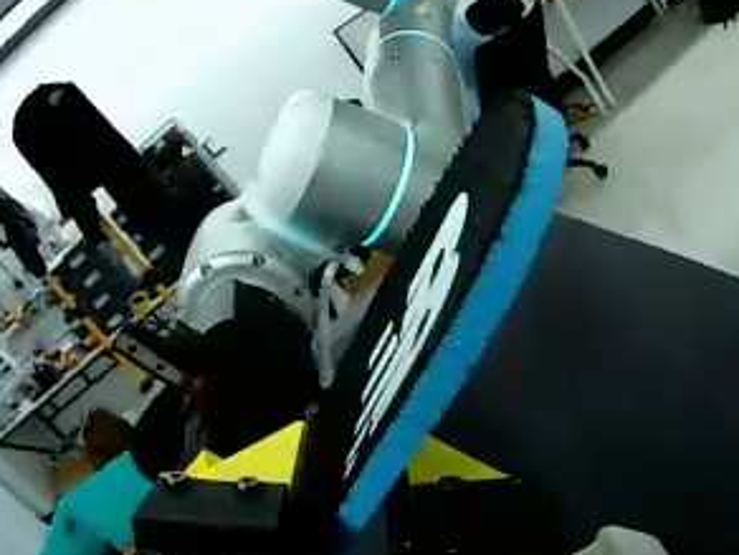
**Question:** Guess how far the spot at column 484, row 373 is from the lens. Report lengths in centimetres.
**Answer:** Around 67 centimetres

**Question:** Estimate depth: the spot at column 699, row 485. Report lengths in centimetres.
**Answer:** Around 36 centimetres

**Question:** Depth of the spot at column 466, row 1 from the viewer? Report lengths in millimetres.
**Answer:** Around 3038 millimetres

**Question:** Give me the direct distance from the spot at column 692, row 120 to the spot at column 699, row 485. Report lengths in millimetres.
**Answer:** Around 2413 millimetres

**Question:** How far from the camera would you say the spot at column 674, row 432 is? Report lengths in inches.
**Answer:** Around 16 inches

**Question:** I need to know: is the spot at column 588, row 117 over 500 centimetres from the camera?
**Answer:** No

